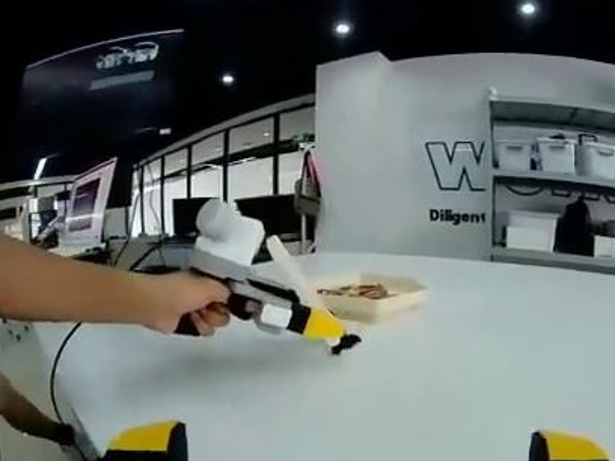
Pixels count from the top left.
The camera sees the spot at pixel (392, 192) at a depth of 2.753 m.
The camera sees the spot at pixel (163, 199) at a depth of 5.180 m.
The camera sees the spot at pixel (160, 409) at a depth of 0.234 m.
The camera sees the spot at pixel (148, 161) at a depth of 5.464 m.
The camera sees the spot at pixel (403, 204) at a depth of 2.741 m.
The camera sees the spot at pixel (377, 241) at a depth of 2.822 m.
